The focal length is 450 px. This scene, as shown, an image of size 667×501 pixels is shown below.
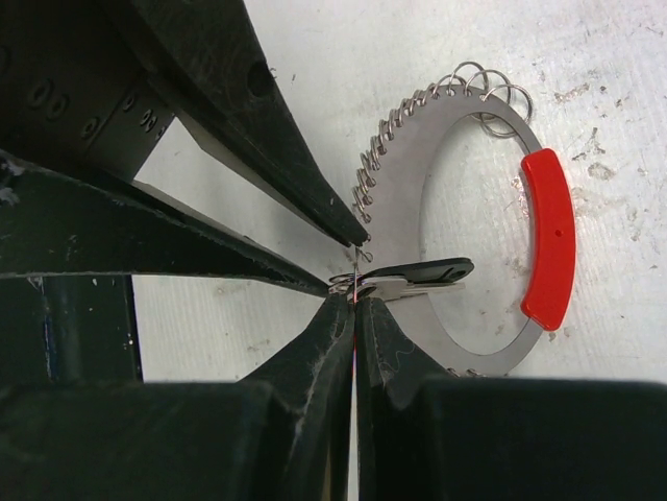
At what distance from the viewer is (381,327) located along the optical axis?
109 mm

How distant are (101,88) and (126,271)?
41 millimetres

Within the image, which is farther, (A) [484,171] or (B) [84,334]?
(B) [84,334]

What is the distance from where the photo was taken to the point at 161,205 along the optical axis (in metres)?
0.110

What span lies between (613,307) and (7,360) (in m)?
0.352

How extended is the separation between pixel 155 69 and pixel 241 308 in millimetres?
160

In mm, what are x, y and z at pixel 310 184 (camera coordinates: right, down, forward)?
(-7, -20, 137)

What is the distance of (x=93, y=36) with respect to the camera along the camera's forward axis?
9.0 centimetres

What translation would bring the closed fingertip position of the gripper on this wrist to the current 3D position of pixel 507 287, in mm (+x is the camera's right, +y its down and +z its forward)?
(73, -1, 54)

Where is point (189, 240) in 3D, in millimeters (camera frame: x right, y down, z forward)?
(-36, -3, 116)

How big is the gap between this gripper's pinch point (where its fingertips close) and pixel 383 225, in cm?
4.5

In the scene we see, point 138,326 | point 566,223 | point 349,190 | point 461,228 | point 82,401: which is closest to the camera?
point 82,401

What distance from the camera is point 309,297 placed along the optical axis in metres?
0.237

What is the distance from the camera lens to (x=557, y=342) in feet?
0.639

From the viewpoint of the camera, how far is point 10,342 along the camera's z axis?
0.990 feet

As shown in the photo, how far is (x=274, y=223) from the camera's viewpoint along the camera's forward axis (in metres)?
0.247

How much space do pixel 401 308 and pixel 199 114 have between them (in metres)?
0.111

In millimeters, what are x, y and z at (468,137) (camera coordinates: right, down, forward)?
(65, -55, 215)

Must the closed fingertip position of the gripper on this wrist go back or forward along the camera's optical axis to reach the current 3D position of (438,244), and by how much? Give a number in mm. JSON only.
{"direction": "forward", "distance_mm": 67}

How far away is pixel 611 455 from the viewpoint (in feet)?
0.097

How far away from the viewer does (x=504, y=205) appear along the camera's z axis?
20.7cm

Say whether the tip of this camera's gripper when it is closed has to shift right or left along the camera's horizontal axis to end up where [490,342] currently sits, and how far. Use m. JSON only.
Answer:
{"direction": "right", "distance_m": 0.065}

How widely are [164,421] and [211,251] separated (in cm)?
9.3

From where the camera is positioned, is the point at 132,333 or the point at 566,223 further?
the point at 132,333

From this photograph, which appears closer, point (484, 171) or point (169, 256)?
point (169, 256)

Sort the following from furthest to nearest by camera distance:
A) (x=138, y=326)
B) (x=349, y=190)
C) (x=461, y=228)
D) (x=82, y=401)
(x=138, y=326) → (x=349, y=190) → (x=461, y=228) → (x=82, y=401)
